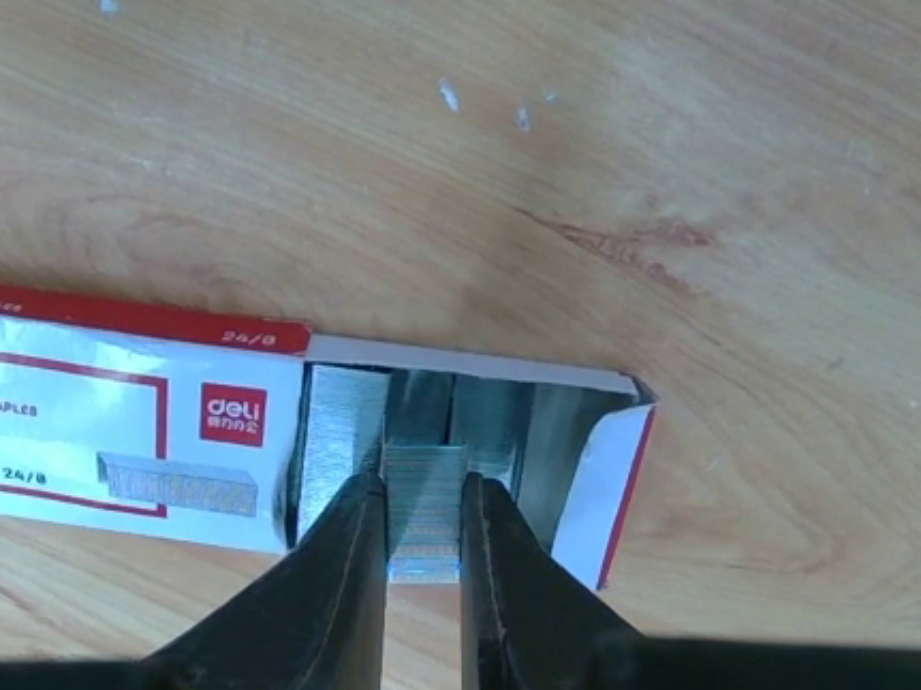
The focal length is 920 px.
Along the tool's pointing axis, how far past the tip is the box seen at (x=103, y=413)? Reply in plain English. Measured along the approach axis, the fingertips are short of the box seen at (x=103, y=413) by 0.7 centimeters.
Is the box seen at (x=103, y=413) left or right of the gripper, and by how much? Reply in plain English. I need to move sideways to line up with the box seen at (x=103, y=413), and the move is 4.3 centimeters left.
